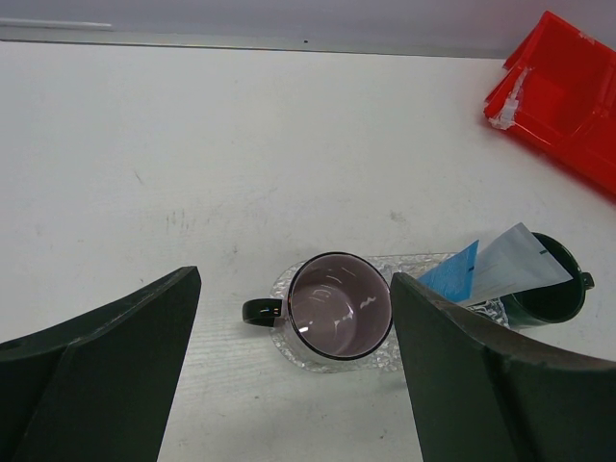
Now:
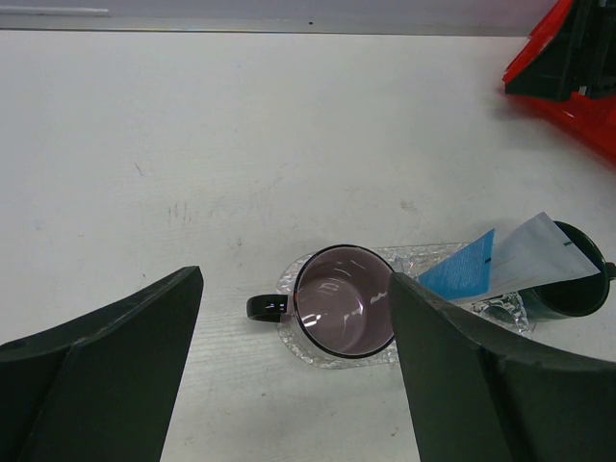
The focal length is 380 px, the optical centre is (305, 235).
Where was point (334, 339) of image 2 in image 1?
[326, 343]
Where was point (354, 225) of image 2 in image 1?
[346, 235]
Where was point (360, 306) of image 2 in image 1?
[350, 311]
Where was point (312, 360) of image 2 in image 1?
[304, 364]
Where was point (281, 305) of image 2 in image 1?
[275, 309]
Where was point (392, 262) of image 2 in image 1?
[381, 269]
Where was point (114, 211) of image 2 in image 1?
[113, 217]
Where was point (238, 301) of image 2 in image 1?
[233, 306]
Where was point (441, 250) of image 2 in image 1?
[428, 260]
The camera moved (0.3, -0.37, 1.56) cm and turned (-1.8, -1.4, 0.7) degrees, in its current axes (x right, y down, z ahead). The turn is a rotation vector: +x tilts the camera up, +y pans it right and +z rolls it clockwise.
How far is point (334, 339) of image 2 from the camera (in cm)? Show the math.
In image 1: (326, 343)
Lens distortion: small
With the camera's turn undone = (326, 343) rotated by (1.8, 1.4, -0.7) degrees = (336, 330)
Parallax in y = 330 - 339 = -9 px, too small to triangulate
Depth ≈ 35.6 cm
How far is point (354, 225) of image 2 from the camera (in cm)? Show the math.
In image 1: (346, 235)
Lens distortion: small
With the camera's turn undone = (346, 235) rotated by (1.8, 1.4, -0.7) degrees = (355, 222)
Parallax in y = 222 - 225 = -3 px, too small to triangulate
Depth ≈ 41.4 cm
